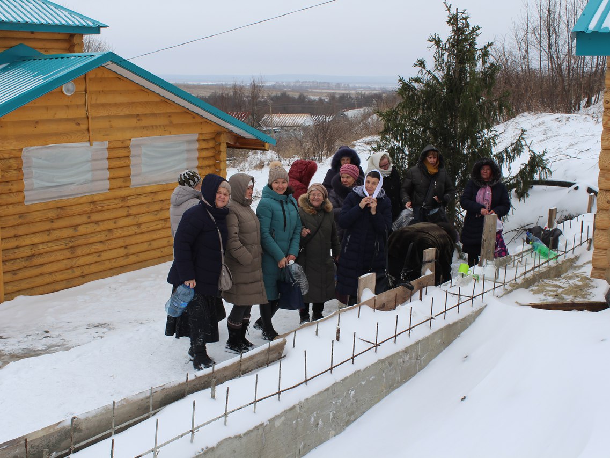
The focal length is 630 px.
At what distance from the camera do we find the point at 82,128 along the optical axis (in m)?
8.94

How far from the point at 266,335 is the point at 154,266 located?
447 centimetres

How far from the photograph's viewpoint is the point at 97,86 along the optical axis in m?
8.99

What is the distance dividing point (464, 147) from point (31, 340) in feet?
21.5

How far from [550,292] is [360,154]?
1639cm

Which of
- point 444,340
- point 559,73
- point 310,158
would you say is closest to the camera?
point 444,340

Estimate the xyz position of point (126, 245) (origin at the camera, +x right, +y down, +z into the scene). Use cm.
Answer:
(-279, 25, 982)

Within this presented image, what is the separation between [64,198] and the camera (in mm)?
8845

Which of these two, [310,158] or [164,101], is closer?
[164,101]

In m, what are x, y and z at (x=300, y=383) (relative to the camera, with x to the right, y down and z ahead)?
(-0.03, 1.09, 4.46)

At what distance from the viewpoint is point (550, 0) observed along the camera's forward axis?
2343cm

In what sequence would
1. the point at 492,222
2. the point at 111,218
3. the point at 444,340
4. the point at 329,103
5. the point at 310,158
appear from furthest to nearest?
the point at 329,103 → the point at 310,158 → the point at 111,218 → the point at 492,222 → the point at 444,340

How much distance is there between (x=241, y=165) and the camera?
92.1 feet

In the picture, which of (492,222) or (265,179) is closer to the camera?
(492,222)

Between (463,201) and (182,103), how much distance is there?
477cm

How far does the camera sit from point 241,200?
5.79 meters

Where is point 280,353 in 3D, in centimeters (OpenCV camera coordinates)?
(-19, 96, 487)

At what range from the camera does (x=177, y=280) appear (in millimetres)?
5579

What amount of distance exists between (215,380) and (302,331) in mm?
1139

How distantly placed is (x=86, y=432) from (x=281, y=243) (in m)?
2.87

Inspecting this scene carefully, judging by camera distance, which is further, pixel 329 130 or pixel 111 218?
pixel 329 130

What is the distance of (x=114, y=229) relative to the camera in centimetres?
961

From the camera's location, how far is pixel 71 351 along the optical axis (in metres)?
6.09
